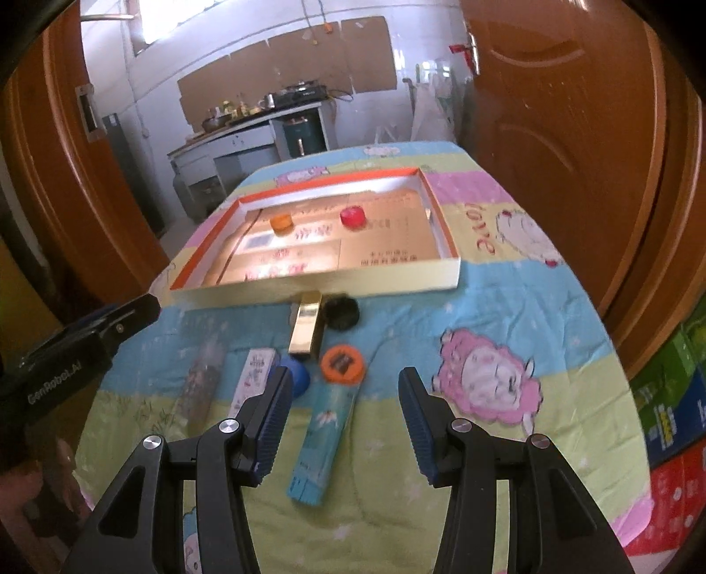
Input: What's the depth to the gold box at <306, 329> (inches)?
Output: Around 8.1 in
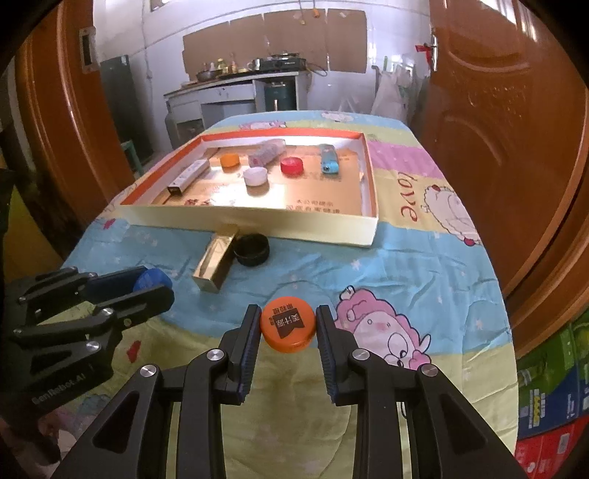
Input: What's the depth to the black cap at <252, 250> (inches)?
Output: Around 7.5 in
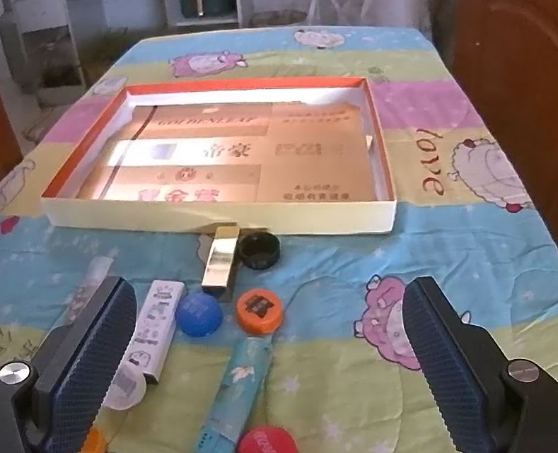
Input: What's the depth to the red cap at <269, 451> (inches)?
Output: Around 8.1 in
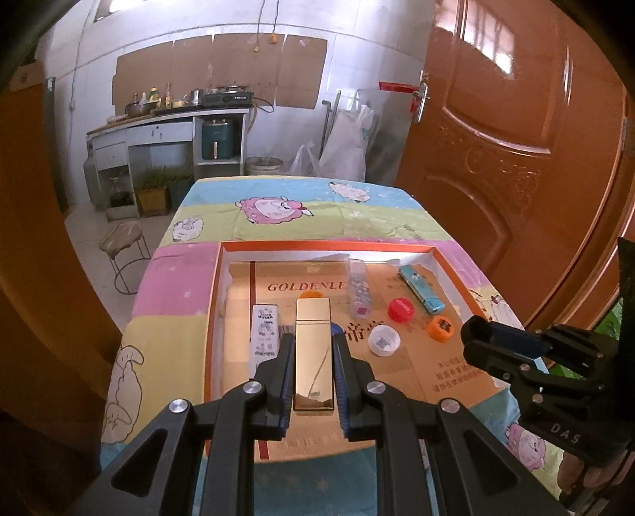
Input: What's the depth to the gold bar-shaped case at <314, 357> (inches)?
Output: Around 4.3 in
